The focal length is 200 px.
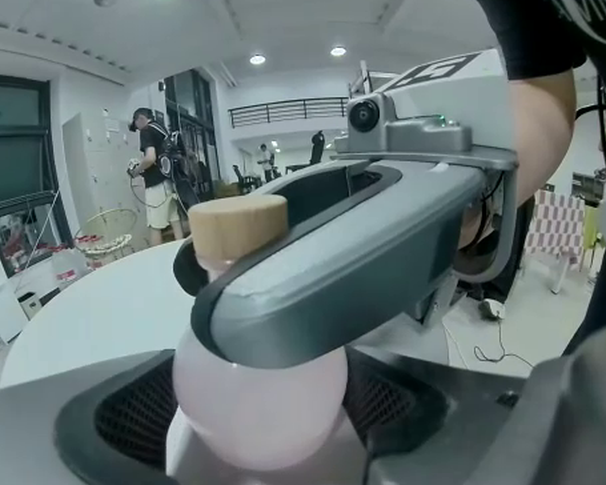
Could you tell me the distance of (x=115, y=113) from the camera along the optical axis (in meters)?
1.83

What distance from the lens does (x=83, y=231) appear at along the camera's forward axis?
4.605ft

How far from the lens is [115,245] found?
42.37 inches

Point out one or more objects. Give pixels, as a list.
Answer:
- person [155,173]
- tabletop [88,312]

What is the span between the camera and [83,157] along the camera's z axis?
3.916ft

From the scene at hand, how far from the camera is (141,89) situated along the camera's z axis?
2.30 meters

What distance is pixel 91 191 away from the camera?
51.81 inches

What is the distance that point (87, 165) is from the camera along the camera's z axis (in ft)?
4.04

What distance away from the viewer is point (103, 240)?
1.40m
